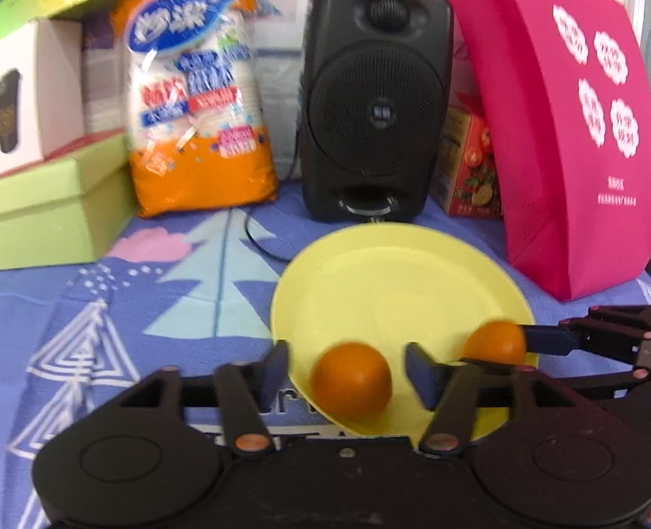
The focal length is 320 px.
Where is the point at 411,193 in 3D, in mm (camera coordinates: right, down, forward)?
(84, -71, 306)

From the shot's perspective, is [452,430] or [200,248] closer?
[452,430]

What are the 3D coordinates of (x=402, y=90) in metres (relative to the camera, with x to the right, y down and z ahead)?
(0.064, -0.150, 0.244)

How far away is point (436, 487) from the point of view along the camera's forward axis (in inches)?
1.81

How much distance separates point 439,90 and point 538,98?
93 millimetres

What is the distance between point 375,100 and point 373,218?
117 mm

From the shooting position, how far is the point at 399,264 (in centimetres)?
26.8

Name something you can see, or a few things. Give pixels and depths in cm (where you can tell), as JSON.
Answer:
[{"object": "green box", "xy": [52, 200]}, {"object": "black speaker", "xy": [377, 97], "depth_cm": 24.8}, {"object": "orange", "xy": [352, 384], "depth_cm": 15.5}, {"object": "pink bag", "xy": [563, 127], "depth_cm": 21.4}, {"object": "yellow plate", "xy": [402, 287], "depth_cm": 24.8}]

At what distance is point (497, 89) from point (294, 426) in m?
0.333

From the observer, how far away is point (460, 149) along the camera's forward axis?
31.0cm

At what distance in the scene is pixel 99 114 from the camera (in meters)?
0.307

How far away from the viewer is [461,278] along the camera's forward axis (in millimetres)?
258

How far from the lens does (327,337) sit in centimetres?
20.6

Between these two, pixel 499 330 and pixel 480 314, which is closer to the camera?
pixel 499 330

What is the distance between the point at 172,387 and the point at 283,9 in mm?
387

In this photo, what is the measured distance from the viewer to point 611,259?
0.261 m

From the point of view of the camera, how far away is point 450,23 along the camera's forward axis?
0.214m

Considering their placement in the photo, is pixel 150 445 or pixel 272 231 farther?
pixel 272 231
